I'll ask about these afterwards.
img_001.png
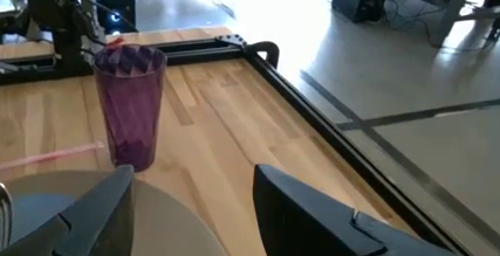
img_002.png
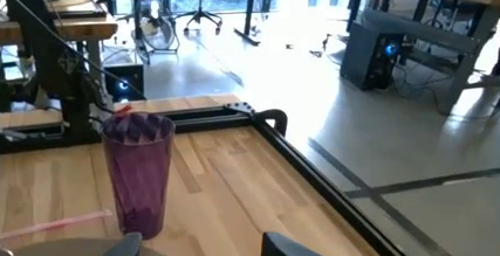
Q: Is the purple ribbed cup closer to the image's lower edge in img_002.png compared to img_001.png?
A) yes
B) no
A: A)
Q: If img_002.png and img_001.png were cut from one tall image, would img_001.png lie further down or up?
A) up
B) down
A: B)
